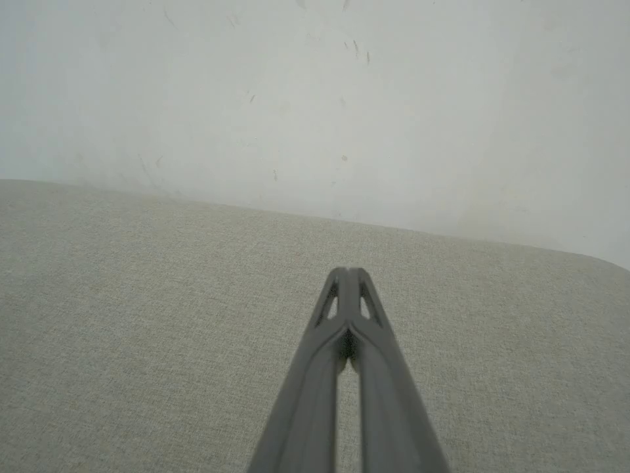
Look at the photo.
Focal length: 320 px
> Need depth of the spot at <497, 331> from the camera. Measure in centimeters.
26.5 cm
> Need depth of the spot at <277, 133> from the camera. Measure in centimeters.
55.6 cm
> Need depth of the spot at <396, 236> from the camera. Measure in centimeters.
41.1 cm
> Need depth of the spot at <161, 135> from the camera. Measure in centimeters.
62.0 cm
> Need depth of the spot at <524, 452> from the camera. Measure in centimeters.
18.0 cm
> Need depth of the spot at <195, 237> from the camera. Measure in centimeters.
39.9 cm
